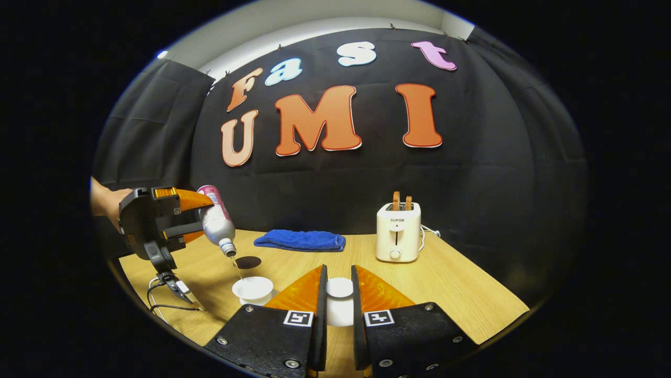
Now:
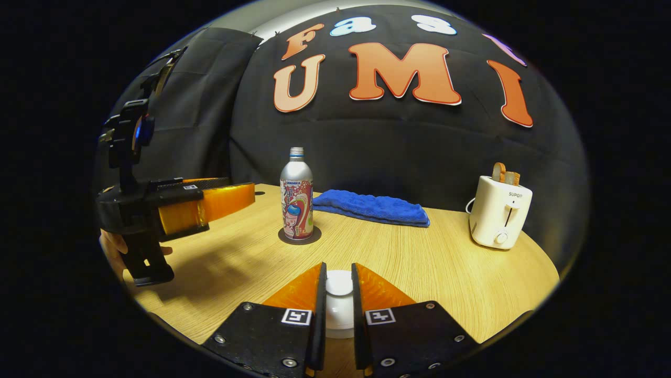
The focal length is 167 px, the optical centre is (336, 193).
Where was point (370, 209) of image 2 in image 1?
[296, 242]
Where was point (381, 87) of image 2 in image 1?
[298, 143]
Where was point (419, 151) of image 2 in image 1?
[331, 192]
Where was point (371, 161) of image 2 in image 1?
[297, 205]
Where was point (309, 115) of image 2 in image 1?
[249, 170]
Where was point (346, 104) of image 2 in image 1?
[274, 159]
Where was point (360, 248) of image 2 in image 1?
[285, 270]
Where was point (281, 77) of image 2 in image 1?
[226, 131]
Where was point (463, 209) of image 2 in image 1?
hidden
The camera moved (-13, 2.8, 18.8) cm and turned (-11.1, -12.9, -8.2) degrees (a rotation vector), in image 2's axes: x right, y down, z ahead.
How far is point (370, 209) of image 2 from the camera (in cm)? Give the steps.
Same point in image 1: (296, 242)
Lens distortion: too large to triangulate
Depth: about 49.0 cm
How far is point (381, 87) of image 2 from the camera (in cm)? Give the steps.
Same point in image 1: (298, 143)
Lens distortion: too large to triangulate
Depth: about 47.8 cm
